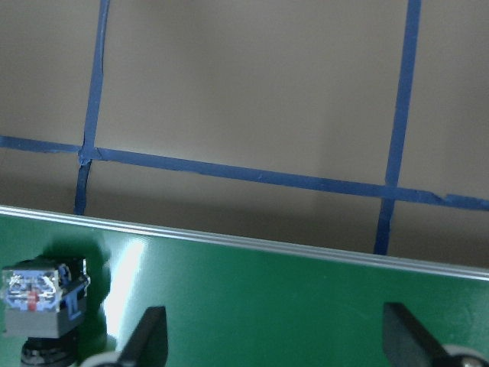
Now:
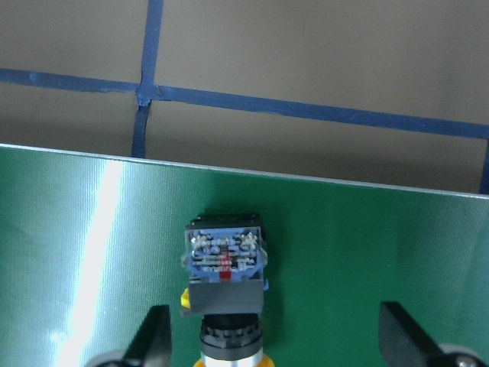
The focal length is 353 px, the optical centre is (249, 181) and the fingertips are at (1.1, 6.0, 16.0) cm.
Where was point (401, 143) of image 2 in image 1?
[301, 199]
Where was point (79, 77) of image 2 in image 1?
[34, 140]
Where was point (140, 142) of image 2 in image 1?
[82, 195]
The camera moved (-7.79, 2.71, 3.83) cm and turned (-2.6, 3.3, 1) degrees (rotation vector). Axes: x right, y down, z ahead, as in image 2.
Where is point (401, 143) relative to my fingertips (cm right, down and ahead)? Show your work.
Match in image 1: (301, 199)
Lens distortion: small
With the camera's turn undone = (301, 199) rotated by (2.6, -3.3, -1) degrees = (280, 182)
Disparity in x = 280 - 401 = -121 px
Pixels from centre = 280 - 249 = 31 px
Depth = (focal length * move right - pixels from centre * move ahead) / disparity = (353 * (-7.79) - 31 * 3.83) / (-121) = (-2749.87 - 118.73) / (-121) = -2868.6 / (-121) = 23.7 cm
Right of the camera = (x - centre x) * depth / focal length = (401 - 249) * 23.7 / 353 = 10.2 cm
Down from the camera = (y - centre y) * depth / focal length = (143 - 181) * 23.7 / 353 = -2.6 cm
Offset = (right, down, depth) - fingertips = (10.2, -2.6, 23.7) - (1.1, 6.0, 16.0) = (9.1, -8.6, 7.7) cm
Would the fingertips close on that exact spot? no
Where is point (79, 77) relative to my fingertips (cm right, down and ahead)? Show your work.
Match in image 1: (34, 140)
Lens distortion: small
With the camera's turn undone = (34, 140) rotated by (2.6, -3.3, -1) degrees = (3, 126)
Disparity in x = 3 - 79 = -76 px
Pixels from centre = 3 - 249 = -246 px
Depth = (focal length * move right - pixels from centre * move ahead) / disparity = (353 * (-7.79) - (-246) * 3.83) / (-76) = (-2749.87 - (-942.18)) / (-76) = -1807.69 / (-76) = 23.8 cm
Right of the camera = (x - centre x) * depth / focal length = (79 - 249) * 23.8 / 353 = -11.5 cm
Down from the camera = (y - centre y) * depth / focal length = (77 - 181) * 23.8 / 353 = -7.0 cm
Offset = (right, down, depth) - fingertips = (-11.5, -7.0, 23.8) - (1.1, 6.0, 16.0) = (-12.6, -13.0, 7.8) cm
Would the fingertips close on that exact spot? no
